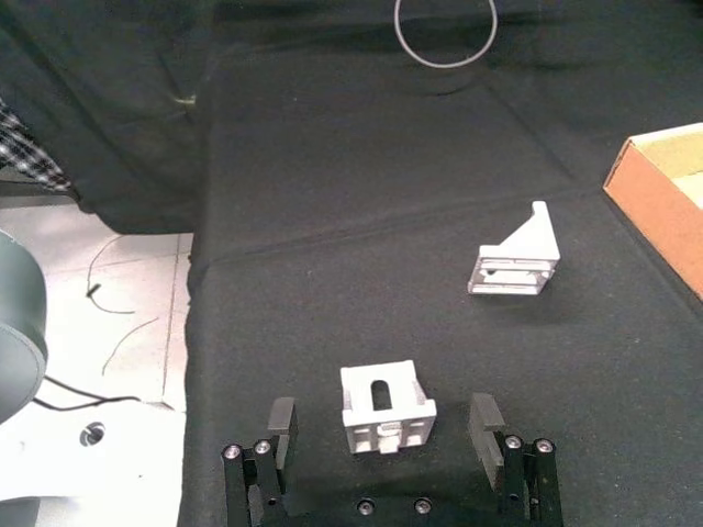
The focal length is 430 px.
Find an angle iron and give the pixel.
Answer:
(385, 410)

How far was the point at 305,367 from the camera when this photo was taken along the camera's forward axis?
21.9cm

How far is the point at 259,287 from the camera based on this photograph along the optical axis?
0.250 meters

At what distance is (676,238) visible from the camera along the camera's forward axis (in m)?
0.239

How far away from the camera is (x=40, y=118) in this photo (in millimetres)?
875

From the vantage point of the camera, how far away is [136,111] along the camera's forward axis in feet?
3.015

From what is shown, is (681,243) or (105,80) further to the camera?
(105,80)

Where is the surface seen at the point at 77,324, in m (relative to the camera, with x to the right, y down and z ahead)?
(-0.717, 0.157, 1.125)

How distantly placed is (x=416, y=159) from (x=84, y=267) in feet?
4.043

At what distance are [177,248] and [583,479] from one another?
4.014ft

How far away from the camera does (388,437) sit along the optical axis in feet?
0.582

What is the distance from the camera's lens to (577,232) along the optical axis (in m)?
0.266

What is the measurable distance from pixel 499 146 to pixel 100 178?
3.335 feet

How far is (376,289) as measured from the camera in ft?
0.807

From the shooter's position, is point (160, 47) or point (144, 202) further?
point (144, 202)

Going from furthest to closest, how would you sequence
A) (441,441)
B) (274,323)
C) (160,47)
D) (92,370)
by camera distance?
(92,370) > (160,47) > (274,323) > (441,441)

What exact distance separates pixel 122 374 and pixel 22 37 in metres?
0.721

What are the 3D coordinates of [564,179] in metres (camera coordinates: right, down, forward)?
(0.146, -0.059, 0.295)
